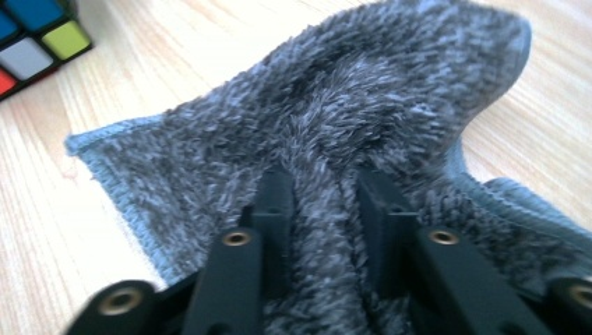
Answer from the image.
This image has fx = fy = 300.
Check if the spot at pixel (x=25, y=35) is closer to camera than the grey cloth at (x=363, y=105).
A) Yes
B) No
B

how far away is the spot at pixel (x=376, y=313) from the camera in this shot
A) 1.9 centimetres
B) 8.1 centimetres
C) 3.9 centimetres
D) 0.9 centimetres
B

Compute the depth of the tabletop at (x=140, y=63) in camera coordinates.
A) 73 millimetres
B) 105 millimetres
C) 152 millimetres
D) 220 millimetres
C

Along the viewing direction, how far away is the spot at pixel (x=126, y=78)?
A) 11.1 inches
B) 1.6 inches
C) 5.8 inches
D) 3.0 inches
C

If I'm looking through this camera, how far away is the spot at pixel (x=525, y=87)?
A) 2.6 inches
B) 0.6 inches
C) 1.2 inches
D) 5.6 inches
D

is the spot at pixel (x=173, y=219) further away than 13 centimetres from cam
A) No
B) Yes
A

